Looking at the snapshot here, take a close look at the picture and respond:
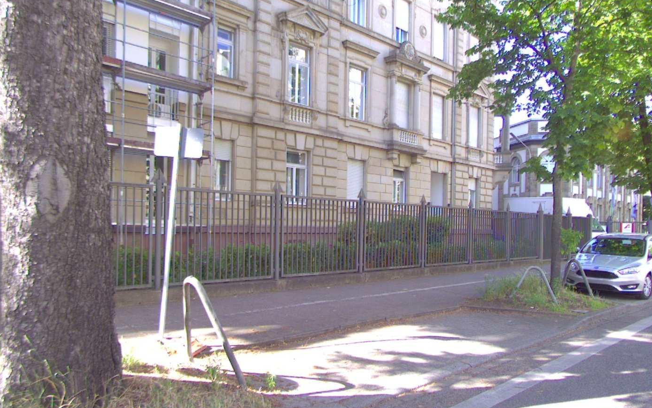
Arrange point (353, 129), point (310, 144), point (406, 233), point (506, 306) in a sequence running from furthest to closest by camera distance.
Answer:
point (353, 129) → point (310, 144) → point (406, 233) → point (506, 306)

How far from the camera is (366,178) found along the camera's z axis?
66.4ft

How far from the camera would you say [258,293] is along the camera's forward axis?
8.99 metres

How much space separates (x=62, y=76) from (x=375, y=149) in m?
17.9

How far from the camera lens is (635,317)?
820 cm

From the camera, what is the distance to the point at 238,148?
16.0 metres

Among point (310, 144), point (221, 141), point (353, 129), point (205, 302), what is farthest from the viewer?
point (353, 129)

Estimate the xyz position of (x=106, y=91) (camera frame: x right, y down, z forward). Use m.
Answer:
(-1.56, -0.77, 3.36)

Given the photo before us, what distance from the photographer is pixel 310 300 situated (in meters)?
8.32

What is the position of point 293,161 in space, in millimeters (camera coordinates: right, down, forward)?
(-1254, -1547, 17933)

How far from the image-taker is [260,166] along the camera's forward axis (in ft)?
53.5

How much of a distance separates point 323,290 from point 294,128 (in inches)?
351

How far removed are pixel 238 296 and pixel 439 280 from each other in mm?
5514

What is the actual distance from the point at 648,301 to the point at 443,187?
48.7ft

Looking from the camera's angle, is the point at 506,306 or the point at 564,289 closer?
the point at 506,306

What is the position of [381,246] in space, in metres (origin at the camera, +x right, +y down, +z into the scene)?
(1.51, 1.13, 12.68)

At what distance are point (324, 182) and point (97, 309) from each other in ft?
39.1

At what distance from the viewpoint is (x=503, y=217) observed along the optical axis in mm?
16266

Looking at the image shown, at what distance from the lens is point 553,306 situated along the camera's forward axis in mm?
8469

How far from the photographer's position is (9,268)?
118 inches

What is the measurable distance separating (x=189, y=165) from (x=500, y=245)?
427 inches

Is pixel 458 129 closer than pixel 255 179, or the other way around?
pixel 255 179

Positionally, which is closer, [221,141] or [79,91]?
[79,91]
